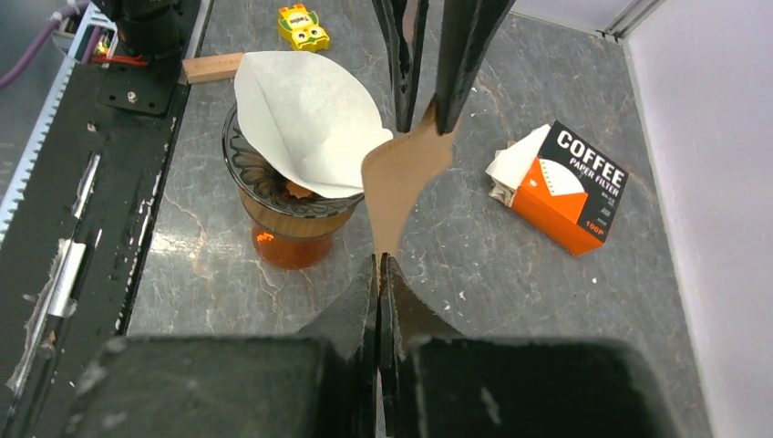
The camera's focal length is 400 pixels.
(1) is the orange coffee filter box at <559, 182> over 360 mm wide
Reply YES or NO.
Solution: NO
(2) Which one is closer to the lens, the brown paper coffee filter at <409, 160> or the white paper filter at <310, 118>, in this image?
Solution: I'd say the brown paper coffee filter.
